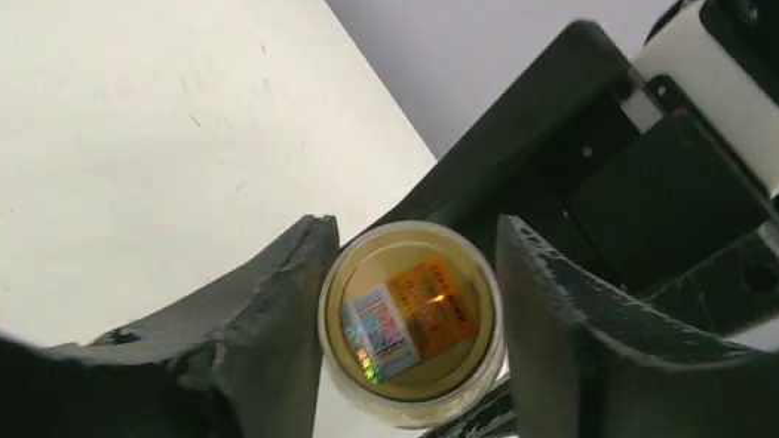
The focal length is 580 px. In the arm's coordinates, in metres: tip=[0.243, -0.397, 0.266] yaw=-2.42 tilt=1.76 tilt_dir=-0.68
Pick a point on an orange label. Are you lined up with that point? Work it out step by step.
Orange label: at (425, 293)
Spot straight below the gripper: below the image
Error right in the image ≈ -0.003 m
Error up in the image ≈ -0.027 m, ignoring height (the point only appears above the landing spot because of the viewpoint)
Image right, in the arm's axes = (cos(yaw), sin(yaw)) = (cos(-2.42), sin(-2.42)) = (-0.751, -0.661)
Image up, in the arm's axes = (-sin(yaw), cos(yaw)) = (0.661, -0.751)
Move = error right * image right + error up * image up = -0.003 * (-0.751, -0.661) + (-0.027) * (0.661, -0.751) = (-0.016, 0.022) m
New position = tip + move = (0.243, -0.397) + (-0.016, 0.022) = (0.227, -0.375) m
Length of the move = sqrt((-0.016)^2 + 0.022^2) = 0.027 m
Lined up (within 0.02 m)? 0.027 >= 0.02, so no
